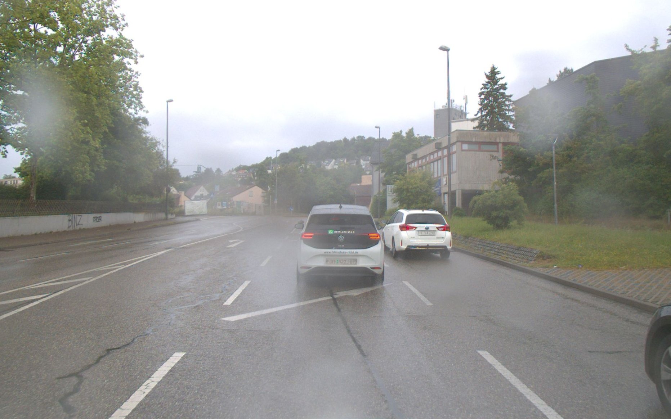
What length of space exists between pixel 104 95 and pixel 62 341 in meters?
33.0

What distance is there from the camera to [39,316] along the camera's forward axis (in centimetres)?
802

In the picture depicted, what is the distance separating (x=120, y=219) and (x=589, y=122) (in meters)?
31.6

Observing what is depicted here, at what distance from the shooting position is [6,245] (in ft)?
73.8

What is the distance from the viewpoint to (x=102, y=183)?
126ft

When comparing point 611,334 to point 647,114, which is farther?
point 647,114

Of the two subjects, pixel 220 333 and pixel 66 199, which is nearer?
pixel 220 333

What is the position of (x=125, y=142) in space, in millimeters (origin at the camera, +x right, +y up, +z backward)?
(-14252, 4367, -39551)

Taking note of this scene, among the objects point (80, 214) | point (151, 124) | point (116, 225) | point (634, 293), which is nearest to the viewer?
point (634, 293)

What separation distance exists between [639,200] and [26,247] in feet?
88.8

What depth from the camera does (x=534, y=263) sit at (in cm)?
1473

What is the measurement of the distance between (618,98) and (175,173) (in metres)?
35.5

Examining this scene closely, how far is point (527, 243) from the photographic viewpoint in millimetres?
16625

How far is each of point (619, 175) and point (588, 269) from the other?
18476mm

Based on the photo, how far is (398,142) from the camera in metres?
68.8

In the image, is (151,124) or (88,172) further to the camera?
(151,124)

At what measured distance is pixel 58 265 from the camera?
15.1m

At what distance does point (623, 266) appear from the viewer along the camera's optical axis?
1407cm

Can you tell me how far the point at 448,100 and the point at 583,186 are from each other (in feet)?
28.3

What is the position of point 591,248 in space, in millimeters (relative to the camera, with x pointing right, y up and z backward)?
(6871, -991, -15527)

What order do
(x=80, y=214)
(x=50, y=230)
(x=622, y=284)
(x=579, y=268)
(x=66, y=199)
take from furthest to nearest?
1. (x=66, y=199)
2. (x=80, y=214)
3. (x=50, y=230)
4. (x=579, y=268)
5. (x=622, y=284)

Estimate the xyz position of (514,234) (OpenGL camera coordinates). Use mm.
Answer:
(5671, -764, -18418)

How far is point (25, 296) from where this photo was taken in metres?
9.84
